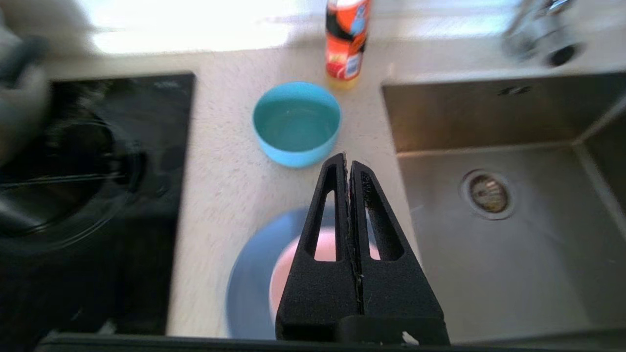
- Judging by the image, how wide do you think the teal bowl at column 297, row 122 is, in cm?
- Roughly 11.2 cm.
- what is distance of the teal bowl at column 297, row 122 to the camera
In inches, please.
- Roughly 17.5 in.
